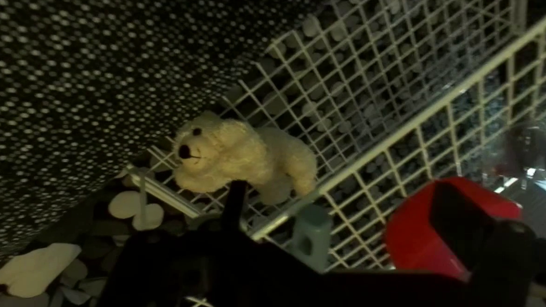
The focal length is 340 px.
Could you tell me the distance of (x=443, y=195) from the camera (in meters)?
0.150

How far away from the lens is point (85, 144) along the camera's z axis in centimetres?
32.6

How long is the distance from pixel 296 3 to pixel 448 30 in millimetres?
315

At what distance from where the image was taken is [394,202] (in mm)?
311

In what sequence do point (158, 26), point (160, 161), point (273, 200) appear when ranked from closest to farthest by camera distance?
1. point (158, 26)
2. point (160, 161)
3. point (273, 200)

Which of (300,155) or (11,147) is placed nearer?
(11,147)

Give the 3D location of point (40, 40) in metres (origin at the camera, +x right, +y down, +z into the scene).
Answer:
(-0.171, -0.083, 0.252)

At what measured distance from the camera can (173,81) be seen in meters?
0.330

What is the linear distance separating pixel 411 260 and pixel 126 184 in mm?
489

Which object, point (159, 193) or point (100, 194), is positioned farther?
point (100, 194)

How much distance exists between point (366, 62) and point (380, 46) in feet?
0.099

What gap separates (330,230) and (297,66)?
304mm

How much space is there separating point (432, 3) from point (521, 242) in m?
0.477

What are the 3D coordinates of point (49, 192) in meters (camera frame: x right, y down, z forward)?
(-0.223, 0.039, 0.342)

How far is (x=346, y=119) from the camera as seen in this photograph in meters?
0.551

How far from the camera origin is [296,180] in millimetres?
447

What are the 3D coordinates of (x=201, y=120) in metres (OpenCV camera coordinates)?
(-0.078, -0.036, 0.373)

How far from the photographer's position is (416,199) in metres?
0.288

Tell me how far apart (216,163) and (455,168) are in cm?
23.6

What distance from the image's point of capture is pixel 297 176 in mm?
440

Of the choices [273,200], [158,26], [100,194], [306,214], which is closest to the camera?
[306,214]

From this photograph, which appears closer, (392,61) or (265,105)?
(265,105)

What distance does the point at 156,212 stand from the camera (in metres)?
0.644
